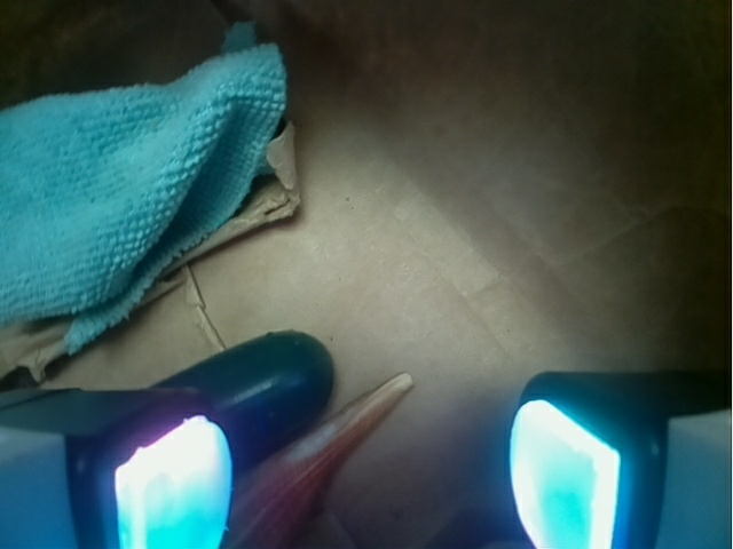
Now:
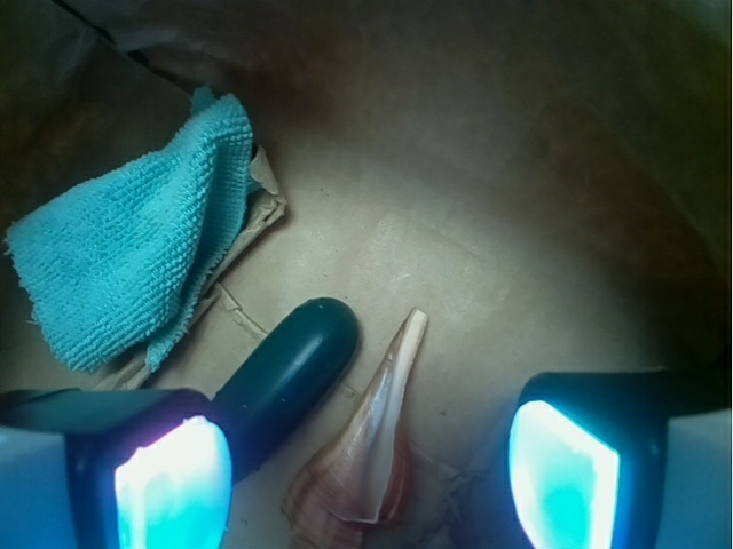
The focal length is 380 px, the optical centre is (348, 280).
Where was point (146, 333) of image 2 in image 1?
[71, 309]
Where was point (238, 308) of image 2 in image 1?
[201, 305]
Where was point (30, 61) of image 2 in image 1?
out of view
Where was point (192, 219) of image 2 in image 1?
[171, 190]
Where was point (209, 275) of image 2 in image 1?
[176, 257]
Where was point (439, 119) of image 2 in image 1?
[522, 171]
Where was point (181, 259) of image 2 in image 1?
[142, 234]
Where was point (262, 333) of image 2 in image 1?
[219, 345]
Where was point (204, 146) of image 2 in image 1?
[214, 103]
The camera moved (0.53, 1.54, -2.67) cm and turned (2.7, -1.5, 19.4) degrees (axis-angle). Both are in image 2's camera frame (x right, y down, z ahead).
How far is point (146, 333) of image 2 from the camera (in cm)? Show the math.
Match in image 1: (71, 309)
Lens distortion: too large to triangulate
Depth by eye ~ 11.3 cm
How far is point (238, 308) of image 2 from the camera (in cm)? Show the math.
Match in image 1: (201, 305)
Lens distortion: small
Without the rotation = (201, 305) rotated by (-2.7, 1.5, -19.4) degrees = (231, 368)
Disparity in y = 368 - 308 = 60 px
Pixels from centre = 368 - 280 = 88 px
Depth = (focal length * move down - pixels from centre * move ahead) / disparity = (380 * 1.54 - 88 * (-2.67)) / 60 = (585.2 - (-234.96)) / 60 = 820.16 / 60 = 13.7 cm
